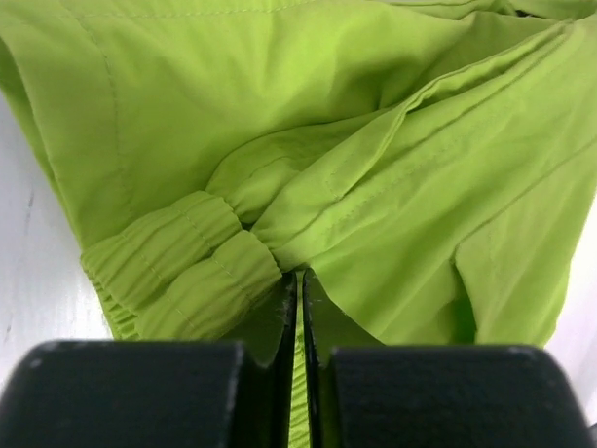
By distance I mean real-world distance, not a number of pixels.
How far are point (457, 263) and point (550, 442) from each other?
0.522 feet

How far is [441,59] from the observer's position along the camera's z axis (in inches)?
6.66

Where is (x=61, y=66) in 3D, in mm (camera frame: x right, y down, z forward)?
(-67, -45, 109)

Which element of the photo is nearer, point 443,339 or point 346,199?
point 346,199

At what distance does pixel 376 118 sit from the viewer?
0.15 m

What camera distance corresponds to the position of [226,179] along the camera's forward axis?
0.14 meters

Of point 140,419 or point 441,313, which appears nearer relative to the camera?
point 140,419

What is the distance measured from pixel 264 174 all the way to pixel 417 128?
64 millimetres

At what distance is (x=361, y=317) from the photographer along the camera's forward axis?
166mm

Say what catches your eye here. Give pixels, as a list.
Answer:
- elastic band (172, 267)

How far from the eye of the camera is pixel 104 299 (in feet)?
0.41

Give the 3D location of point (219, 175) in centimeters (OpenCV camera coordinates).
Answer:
(-2.9, -1.8, 14.1)

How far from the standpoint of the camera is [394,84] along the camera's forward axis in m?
0.17

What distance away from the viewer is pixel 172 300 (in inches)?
4.61

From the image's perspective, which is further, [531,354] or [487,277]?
[487,277]

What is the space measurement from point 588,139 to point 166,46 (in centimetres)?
20.8

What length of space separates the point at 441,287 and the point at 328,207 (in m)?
0.09

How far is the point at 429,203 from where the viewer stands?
0.535 ft
